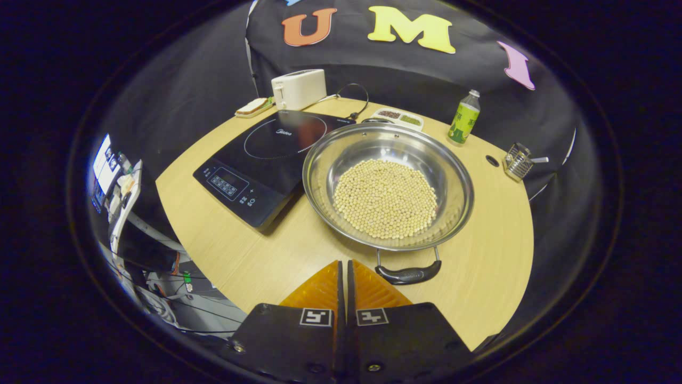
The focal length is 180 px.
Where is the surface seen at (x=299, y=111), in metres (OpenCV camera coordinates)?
(-0.128, -0.284, 0.436)

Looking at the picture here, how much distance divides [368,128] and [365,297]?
0.332 meters

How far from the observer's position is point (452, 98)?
47.6cm

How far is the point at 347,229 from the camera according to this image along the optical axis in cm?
24.0

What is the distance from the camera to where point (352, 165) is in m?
0.339

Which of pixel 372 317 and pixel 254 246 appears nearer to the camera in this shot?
pixel 372 317

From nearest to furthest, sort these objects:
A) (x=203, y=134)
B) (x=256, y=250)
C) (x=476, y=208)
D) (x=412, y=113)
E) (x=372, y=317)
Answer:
(x=372, y=317) → (x=256, y=250) → (x=476, y=208) → (x=412, y=113) → (x=203, y=134)

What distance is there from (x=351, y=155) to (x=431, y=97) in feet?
1.777

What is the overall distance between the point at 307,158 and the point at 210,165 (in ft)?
0.825

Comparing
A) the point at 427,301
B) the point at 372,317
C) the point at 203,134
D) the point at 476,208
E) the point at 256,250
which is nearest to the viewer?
the point at 372,317

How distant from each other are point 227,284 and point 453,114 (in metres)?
0.931

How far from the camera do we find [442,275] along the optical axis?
0.213 metres

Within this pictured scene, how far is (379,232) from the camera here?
25.7cm

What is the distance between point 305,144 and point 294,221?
17.9cm

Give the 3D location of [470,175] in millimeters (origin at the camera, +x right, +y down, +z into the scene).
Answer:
(333, -62, 347)

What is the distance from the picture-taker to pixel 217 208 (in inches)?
11.57

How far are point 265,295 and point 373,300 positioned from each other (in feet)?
0.674

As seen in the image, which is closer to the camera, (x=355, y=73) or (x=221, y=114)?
(x=355, y=73)

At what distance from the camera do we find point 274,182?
27.4cm

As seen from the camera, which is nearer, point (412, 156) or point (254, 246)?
point (254, 246)

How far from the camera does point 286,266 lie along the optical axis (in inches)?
9.21

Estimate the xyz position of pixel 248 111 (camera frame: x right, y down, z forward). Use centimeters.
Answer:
(-36.9, -37.5, 51.3)

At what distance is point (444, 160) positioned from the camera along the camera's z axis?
287 mm
